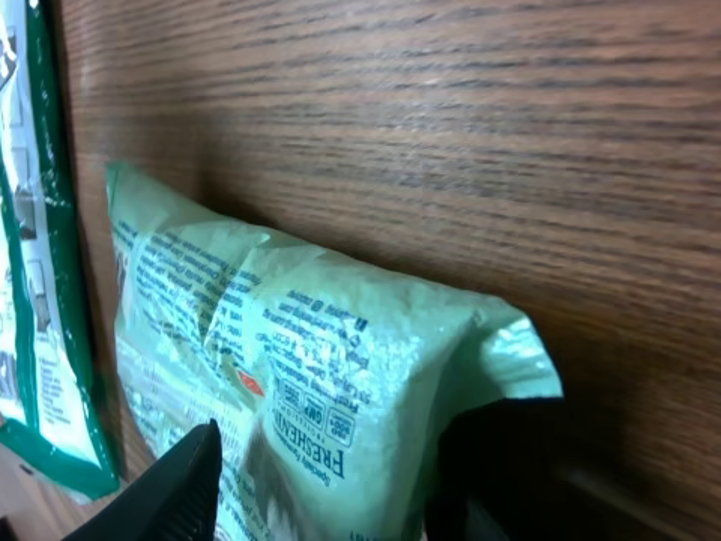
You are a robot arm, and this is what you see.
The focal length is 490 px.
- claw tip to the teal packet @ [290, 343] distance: 2.5 cm
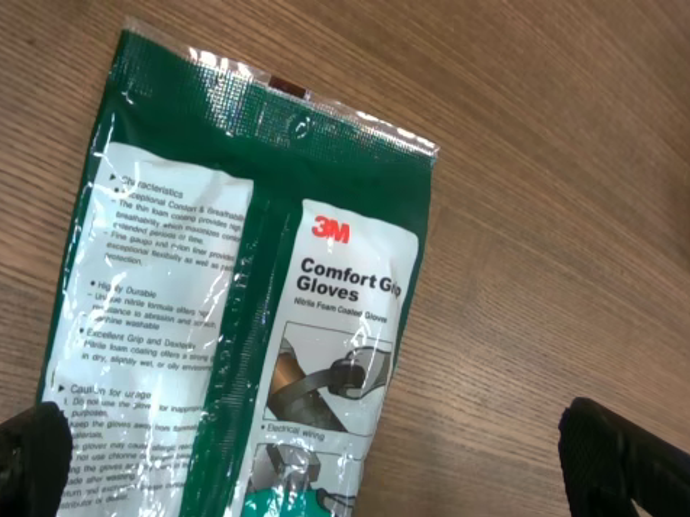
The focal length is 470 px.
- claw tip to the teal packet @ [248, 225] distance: 9.3 cm
